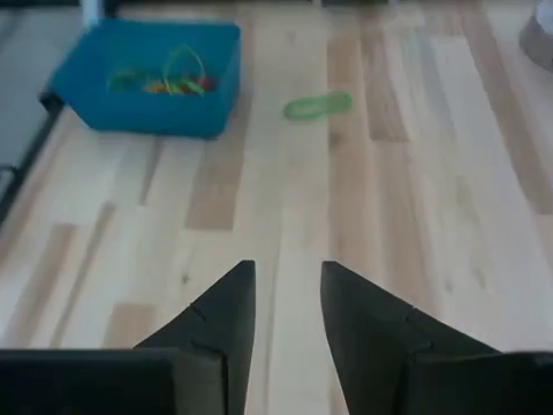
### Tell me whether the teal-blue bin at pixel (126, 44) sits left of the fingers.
Yes.

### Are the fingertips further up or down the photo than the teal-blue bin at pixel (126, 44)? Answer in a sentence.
In the photo, the fingertips appear further down.

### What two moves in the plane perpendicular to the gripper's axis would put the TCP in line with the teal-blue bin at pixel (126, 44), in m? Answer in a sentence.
It's 0.17 metres to the left and 0.08 metres up in the gripper's frame.

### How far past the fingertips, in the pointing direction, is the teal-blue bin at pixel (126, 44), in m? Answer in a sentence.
The approach depth from the fingertips to the teal-blue bin at pixel (126, 44) is about 0.41 metres.

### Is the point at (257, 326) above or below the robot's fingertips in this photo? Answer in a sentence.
In the photo, the point at (257, 326) is below the robot's fingertips.

